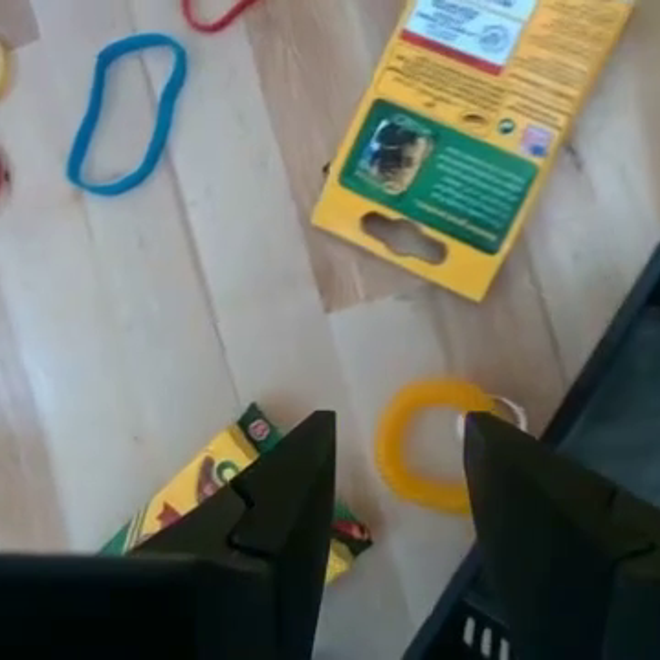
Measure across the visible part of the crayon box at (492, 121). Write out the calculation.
Actual size: about 7.0 cm
Edge pixels: (378, 64), (556, 154)
Size in pixels = sqrt((556 - 378)^2 + (154 - 64)^2) = 199 px
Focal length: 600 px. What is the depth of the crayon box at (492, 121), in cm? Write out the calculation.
Distance = focal length * actual size / size in pixels = 600 * 7.0 / 199 = 21.1 cm
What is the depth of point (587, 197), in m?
0.207
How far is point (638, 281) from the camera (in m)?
0.155
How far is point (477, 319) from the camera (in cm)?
21.8
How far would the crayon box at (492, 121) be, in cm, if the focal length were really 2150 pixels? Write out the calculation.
Distance = focal length * actual size / size in pixels = 2150 * 7.0 / 199 = 75.6 cm
